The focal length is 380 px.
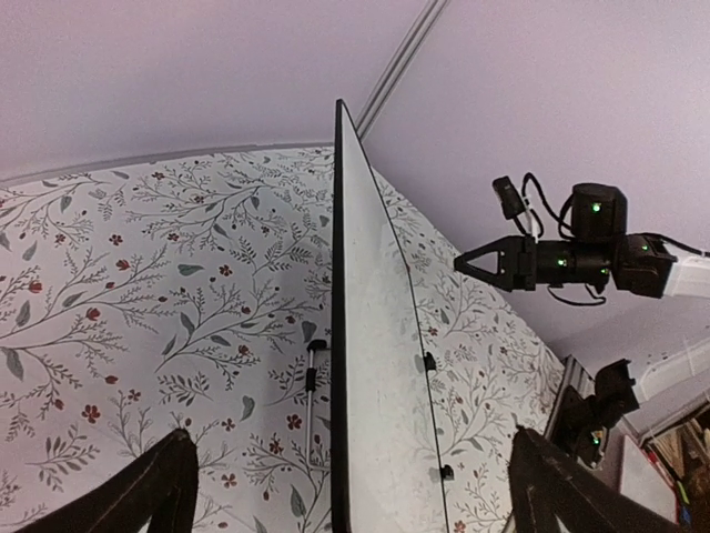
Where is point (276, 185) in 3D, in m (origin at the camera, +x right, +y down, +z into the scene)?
(-0.126, -0.127, 0.621)

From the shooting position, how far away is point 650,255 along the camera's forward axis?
1.159ft

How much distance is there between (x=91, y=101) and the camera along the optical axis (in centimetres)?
38.7

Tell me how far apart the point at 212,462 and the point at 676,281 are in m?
0.55

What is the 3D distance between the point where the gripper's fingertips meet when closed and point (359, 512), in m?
0.05

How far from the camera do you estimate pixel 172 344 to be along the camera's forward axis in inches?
13.61

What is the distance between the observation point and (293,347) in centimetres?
41.9

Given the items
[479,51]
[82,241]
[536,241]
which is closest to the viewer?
[82,241]

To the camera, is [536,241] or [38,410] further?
[536,241]

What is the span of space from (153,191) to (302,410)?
13.80 inches

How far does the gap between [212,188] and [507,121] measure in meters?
0.58

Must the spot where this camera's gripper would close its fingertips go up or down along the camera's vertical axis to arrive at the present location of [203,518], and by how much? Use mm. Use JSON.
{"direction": "down", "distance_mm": 161}

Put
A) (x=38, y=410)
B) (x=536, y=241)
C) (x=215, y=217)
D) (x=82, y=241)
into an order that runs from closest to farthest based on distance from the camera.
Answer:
(x=38, y=410), (x=82, y=241), (x=536, y=241), (x=215, y=217)

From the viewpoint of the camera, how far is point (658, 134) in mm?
522

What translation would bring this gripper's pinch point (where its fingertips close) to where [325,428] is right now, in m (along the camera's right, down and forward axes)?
(-0.027, 0.121, 0.273)

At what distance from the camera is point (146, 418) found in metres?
0.28

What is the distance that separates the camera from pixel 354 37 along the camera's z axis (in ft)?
2.12

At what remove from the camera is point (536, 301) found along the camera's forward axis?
2.505ft

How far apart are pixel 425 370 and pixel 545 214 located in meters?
0.44

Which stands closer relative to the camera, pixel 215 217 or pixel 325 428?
pixel 325 428

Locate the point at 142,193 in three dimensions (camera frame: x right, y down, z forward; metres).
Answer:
(-0.285, -0.092, 0.457)

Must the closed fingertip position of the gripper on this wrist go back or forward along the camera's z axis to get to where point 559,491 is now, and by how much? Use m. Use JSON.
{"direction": "back", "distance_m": 0.028}

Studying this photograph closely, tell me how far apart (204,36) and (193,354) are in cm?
42.2

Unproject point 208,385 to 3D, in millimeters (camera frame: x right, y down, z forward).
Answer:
(-139, 120, 336)

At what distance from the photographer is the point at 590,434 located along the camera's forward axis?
536mm

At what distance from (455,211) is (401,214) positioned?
5.72 inches
